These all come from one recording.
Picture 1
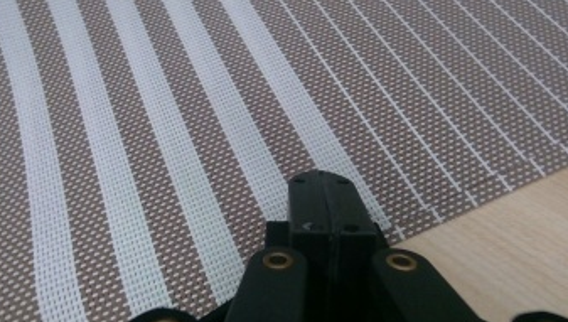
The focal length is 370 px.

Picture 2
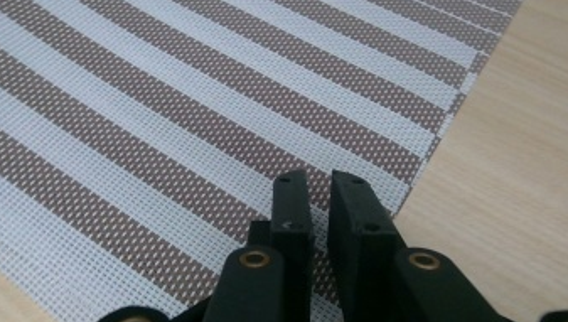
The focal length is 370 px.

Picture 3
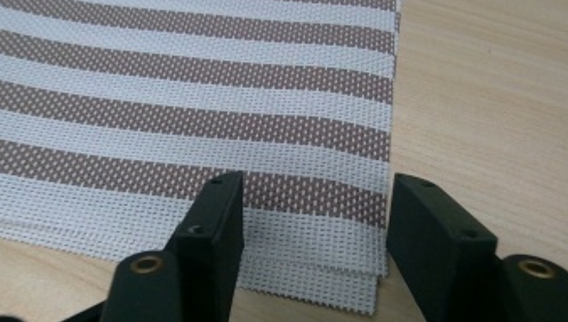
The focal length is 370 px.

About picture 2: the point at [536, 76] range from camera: 14.5 cm
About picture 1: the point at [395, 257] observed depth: 7.0 cm
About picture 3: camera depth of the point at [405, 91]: 13.5 cm
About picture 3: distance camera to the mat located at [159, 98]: 13.5 cm
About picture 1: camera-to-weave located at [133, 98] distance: 14.1 cm
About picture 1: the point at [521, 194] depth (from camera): 11.6 cm
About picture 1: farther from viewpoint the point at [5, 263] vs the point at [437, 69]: the point at [437, 69]
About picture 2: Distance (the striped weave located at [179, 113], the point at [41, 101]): 5.1 cm
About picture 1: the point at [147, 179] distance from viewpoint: 12.5 cm
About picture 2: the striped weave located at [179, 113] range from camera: 13.1 cm
